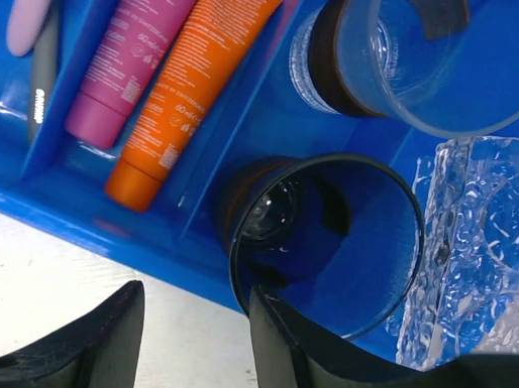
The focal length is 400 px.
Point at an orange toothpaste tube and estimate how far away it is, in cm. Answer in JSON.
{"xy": [221, 29], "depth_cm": 21.3}
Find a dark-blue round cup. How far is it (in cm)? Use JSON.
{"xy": [324, 231], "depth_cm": 22.8}
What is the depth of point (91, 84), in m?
0.207
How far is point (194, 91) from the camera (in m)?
0.216
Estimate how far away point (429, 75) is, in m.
0.199
